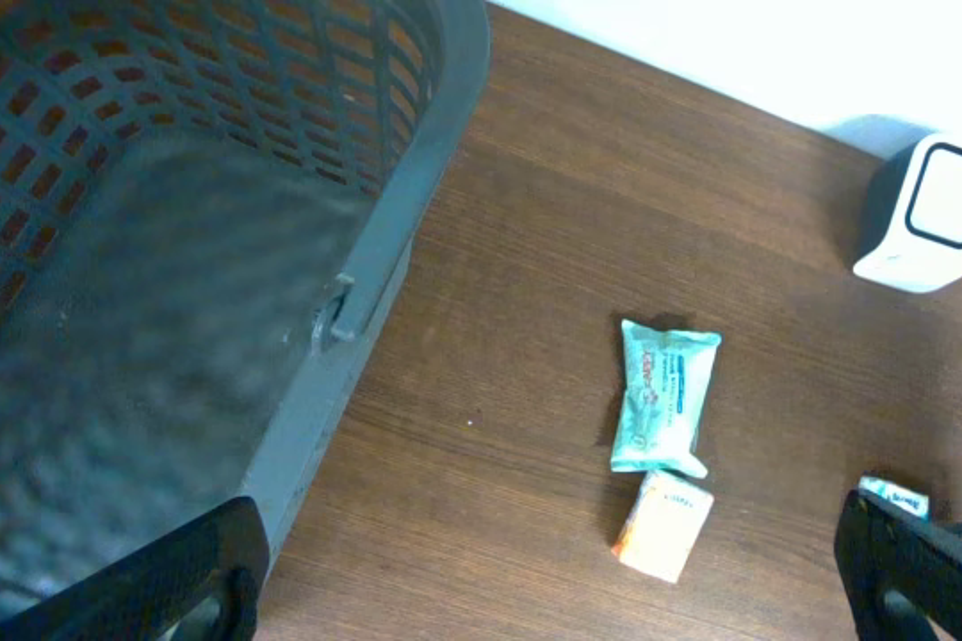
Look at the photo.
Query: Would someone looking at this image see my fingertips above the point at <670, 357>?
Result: no
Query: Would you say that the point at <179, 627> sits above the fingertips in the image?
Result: no
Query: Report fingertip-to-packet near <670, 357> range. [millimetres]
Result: 408 mm
